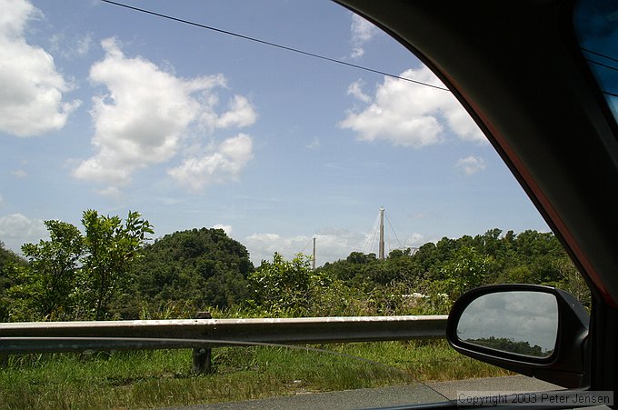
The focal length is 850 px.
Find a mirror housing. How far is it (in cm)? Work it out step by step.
Pixel: (526, 365)
Endpoints: (450, 314), (586, 354)
Size in pixels = √((586 − 450)² + (354 − 314)²) = 142 px
Real size ≈ 22.3 cm
Depth = focal length × real size ÷ size in pixels = 850 × 22.3 ÷ 142 = 133.5 cm
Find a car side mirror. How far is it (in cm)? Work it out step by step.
Pixel: (523, 332)
Endpoints: (452, 312), (584, 348)
Size in pixels = √((584 − 452)² + (348 − 312)²) = 137 px
Real size ≈ 22.8 cm
Depth = focal length × real size ÷ size in pixels = 850 × 22.8 ÷ 137 = 141.5 cm
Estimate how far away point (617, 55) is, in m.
1.25
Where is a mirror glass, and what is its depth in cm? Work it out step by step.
Pixel: (512, 323)
Endpoints: (459, 321), (557, 324)
Size in pixels = √((557 − 459)² + (324 − 321)²) = 98 px
Real size ≈ 16.7 cm
Depth = focal length × real size ÷ size in pixels = 850 × 16.7 ÷ 98 = 144.8 cm
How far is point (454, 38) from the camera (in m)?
1.19
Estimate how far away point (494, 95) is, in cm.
121.6
